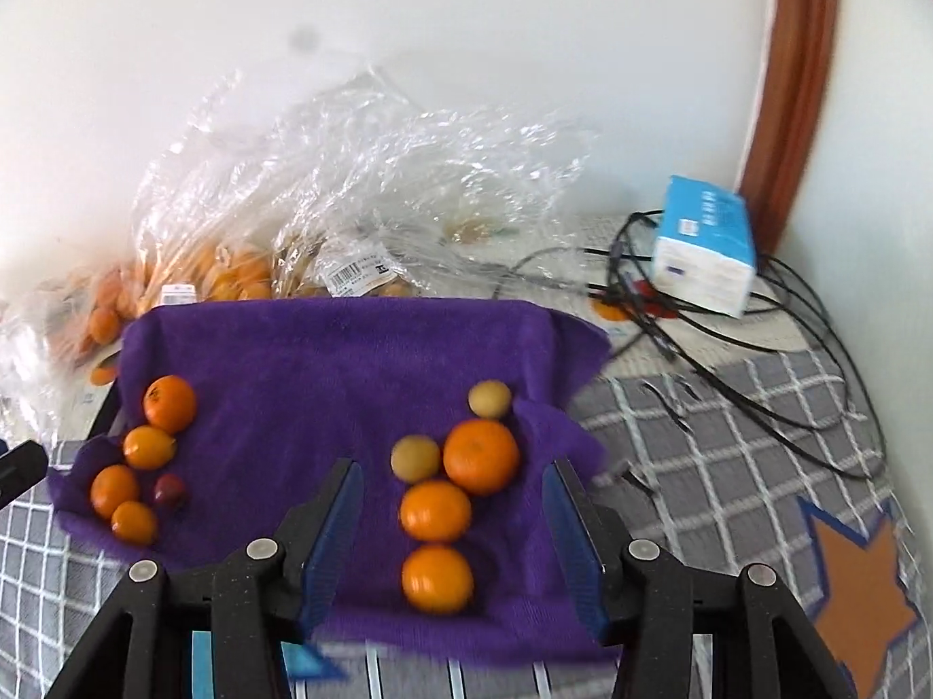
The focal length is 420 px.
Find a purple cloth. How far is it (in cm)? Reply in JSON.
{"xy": [299, 385], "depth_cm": 28.4}
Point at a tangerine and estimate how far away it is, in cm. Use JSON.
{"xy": [480, 456], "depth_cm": 21.4}
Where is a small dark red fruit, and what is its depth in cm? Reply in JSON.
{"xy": [170, 492], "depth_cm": 21.7}
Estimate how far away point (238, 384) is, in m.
0.286
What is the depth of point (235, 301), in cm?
29.9
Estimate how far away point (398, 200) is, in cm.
32.4
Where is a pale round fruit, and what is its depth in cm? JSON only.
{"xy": [416, 456], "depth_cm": 22.4}
